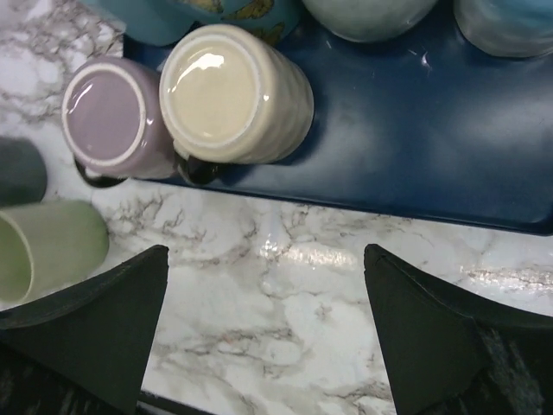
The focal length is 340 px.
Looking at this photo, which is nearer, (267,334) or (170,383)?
(267,334)

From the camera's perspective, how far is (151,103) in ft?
0.739

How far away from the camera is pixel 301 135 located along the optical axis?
0.265 metres

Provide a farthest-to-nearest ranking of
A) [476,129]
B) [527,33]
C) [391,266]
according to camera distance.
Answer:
[476,129] → [527,33] → [391,266]

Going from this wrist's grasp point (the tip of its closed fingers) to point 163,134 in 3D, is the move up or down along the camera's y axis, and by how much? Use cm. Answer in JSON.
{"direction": "up", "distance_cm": 7.1}

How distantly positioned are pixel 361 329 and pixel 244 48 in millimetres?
236

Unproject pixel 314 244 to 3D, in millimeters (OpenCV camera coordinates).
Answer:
(31, 30, 292)

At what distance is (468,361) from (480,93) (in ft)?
0.740

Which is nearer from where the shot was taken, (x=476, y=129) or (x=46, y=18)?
(x=476, y=129)

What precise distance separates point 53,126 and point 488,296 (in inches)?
17.81

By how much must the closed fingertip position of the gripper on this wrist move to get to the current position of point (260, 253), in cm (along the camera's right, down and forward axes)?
(-1.1, 2.1, 16.2)

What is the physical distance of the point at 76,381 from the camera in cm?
8.1

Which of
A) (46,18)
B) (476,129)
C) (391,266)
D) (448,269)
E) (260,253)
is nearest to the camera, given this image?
(391,266)

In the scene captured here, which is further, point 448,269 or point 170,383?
point 170,383

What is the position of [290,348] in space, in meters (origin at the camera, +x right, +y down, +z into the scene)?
(0.011, 0.130, 0.316)

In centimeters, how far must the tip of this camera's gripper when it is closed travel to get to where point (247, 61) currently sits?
11.7

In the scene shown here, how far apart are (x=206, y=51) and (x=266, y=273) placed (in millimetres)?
191

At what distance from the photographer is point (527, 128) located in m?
0.228

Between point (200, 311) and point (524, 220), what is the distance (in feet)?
0.955

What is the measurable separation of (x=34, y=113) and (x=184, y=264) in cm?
24.6

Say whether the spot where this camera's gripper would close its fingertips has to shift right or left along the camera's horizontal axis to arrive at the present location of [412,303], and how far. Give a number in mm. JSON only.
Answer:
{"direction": "right", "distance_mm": 44}

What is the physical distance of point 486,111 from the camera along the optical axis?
0.235m

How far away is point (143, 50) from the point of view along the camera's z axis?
0.313 meters

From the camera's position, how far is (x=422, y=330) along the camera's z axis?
0.089m

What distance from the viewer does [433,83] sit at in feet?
0.797

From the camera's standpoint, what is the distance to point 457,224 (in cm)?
25.1

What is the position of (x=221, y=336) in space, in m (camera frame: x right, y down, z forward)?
(-0.057, 0.128, 0.340)
